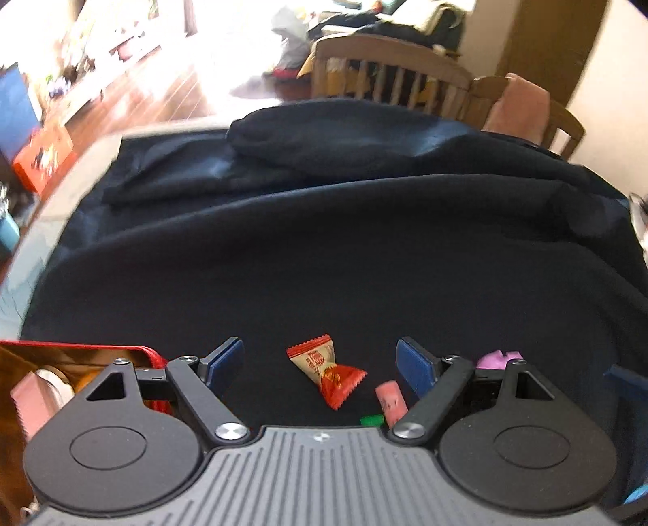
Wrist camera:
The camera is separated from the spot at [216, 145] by 33 cm.
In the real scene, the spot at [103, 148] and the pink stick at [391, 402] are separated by 49 cm, point to point.
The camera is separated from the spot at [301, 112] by 31 cm.
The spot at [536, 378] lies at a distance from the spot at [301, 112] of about 33 cm.
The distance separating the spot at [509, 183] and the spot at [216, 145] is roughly 34 cm.
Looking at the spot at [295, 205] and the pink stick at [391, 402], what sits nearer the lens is the pink stick at [391, 402].
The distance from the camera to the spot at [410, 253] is 26 cm.
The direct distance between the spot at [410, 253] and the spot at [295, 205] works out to 11 cm.
